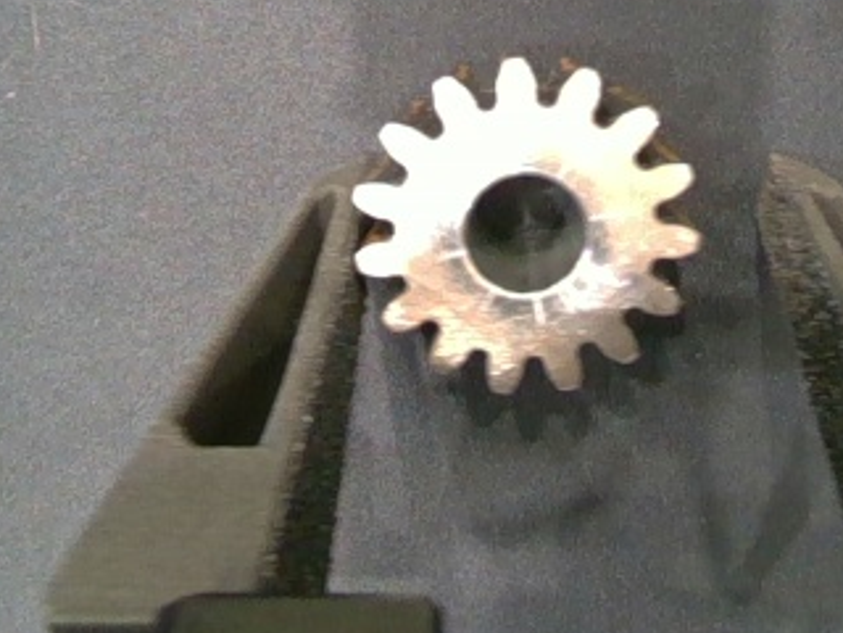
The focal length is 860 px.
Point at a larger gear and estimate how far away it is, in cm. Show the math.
Position in the image: (533, 238)
Edge pixels: (520, 58), (532, 356)
Size in the image = √((532 − 520)² + (356 − 58)²) = 298 px
Actual size ≈ 3.7 cm
Depth = focal length × actual size / size in the image = 860 × 3.7 / 298 = 10.7 cm
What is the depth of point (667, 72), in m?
0.12
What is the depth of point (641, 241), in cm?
10.7
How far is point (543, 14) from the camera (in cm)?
12.2
